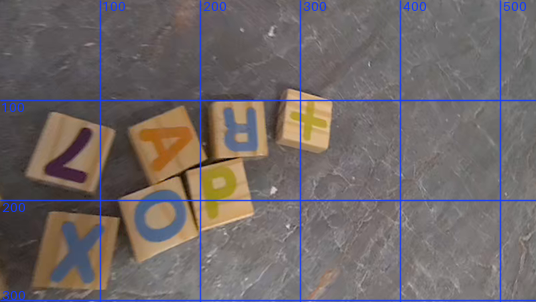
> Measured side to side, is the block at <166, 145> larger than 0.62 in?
Yes.
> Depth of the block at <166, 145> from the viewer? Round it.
9 in.
